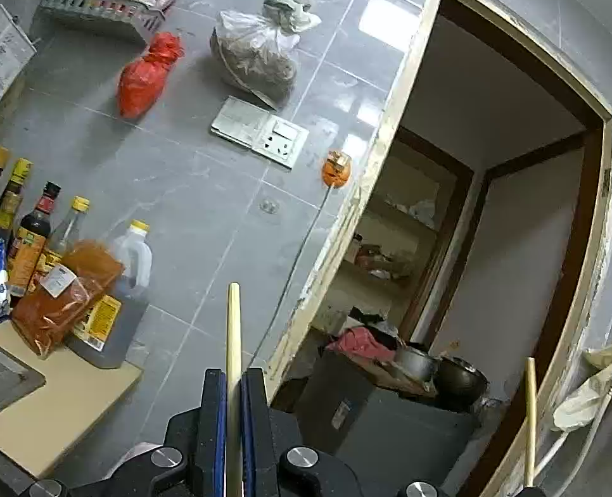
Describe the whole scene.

A tilted view shows a grey tiled wall with bags hanging on it, a socket panel, and bottles standing on a counter at the left. On the right, a wooden-framed doorway opens onto a space with shelves and a grey cabinet-like unit holding pots and a pink cloth. Dark gripper parts and pale sticks are visible at the bottom.

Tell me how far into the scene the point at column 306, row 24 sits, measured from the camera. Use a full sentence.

Along the camera's viewing axis, the point at column 306, row 24 is 68 cm out.

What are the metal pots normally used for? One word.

Cooking

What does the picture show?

It shows a tilted view of a kitchen area with a grey tiled wall, bottles on a counter and an open doorway, seen past a dark gripper.

